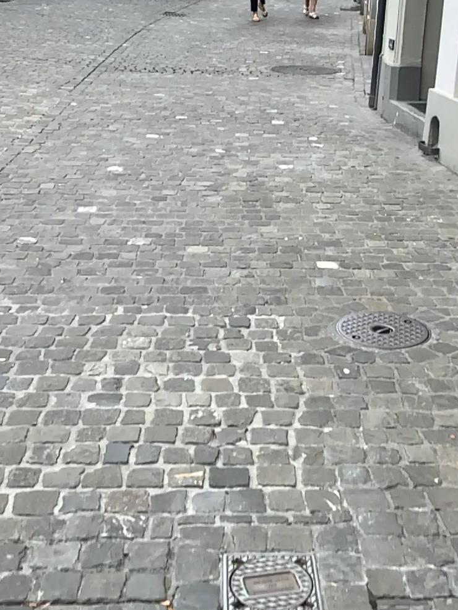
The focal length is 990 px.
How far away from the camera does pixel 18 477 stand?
254cm

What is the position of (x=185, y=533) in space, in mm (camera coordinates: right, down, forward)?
(-98, 522, 2335)

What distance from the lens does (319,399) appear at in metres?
2.98

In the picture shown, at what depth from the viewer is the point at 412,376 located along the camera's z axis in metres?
3.14

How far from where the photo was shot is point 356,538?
7.62 feet

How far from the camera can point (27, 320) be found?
352 cm

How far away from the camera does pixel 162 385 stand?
10.0 feet

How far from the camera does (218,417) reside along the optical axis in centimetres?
286

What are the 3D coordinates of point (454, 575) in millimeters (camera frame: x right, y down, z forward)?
(492, 587, 2188)

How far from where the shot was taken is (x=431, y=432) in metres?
2.80

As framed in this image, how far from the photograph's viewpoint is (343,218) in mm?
4793
